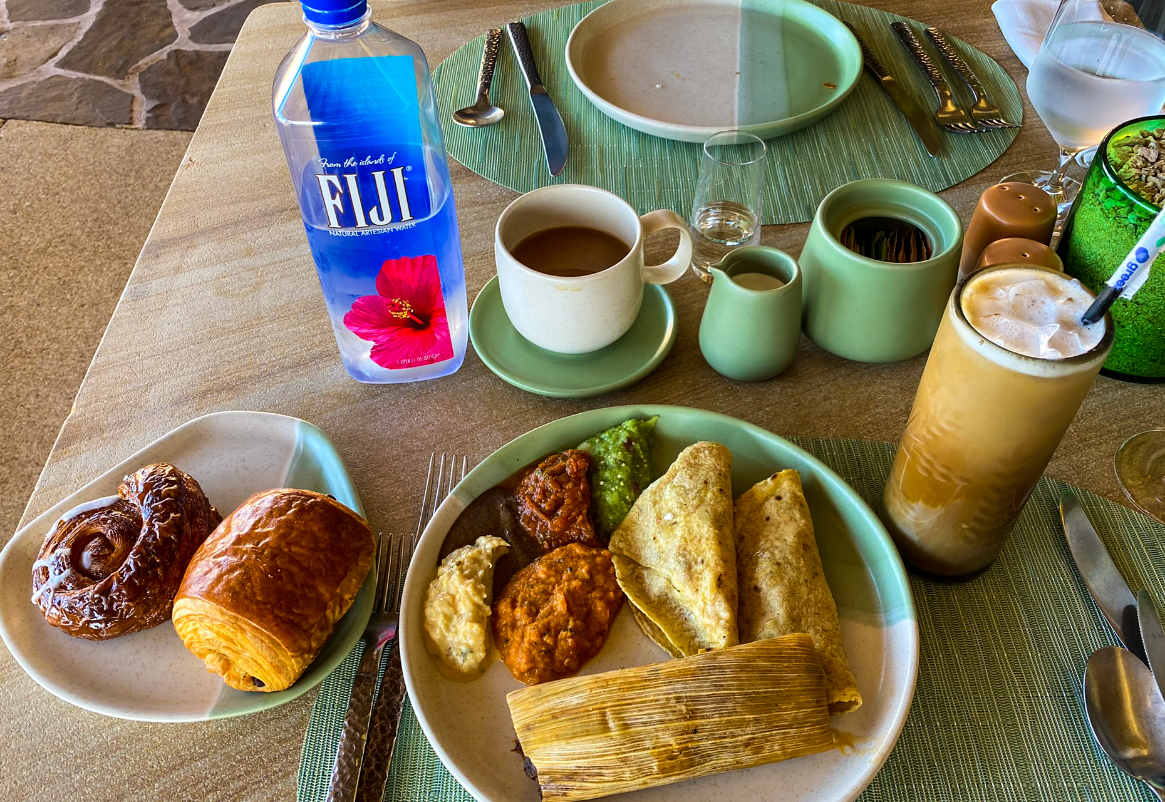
- gripper opening for the chocolate croissant at pixel (272, 586) (cm): 7.3
- the tall glass of iced latte at pixel (989, 412) physical width (cm): 6.7
- the white coffee cup at pixel (590, 293) est. width (cm): 10.0
- the tall glass of iced latte at pixel (989, 412) or the white coffee cup at pixel (590, 293) nearer camera: tall glass of iced latte
